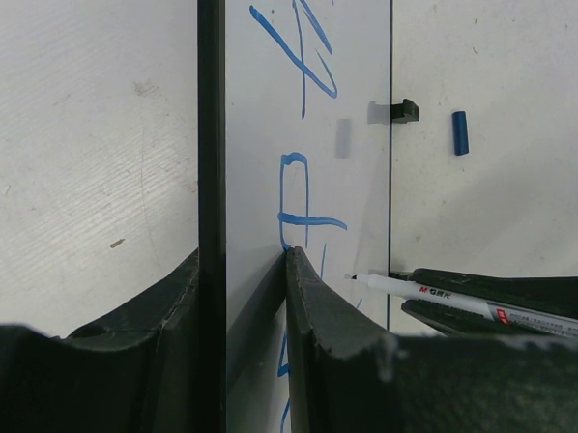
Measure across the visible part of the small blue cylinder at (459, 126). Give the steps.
Actual size ≈ 4.2 cm
Endpoints: (458, 111), (461, 154)
Size in the image = √((461 − 458)² + (154 − 111)²) = 43 px
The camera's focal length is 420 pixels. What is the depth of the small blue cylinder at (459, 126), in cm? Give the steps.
Distance from the camera = focal length × actual size ÷ size in the image = 420 × 4.2 ÷ 43 = 41.0 cm
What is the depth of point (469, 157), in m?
0.408
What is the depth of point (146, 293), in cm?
9.7
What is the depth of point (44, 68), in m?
0.328
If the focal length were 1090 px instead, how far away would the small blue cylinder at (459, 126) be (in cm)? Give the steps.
Distance from the camera = focal length × actual size ÷ size in the image = 1090 × 4.2 ÷ 43 = 106.5 cm
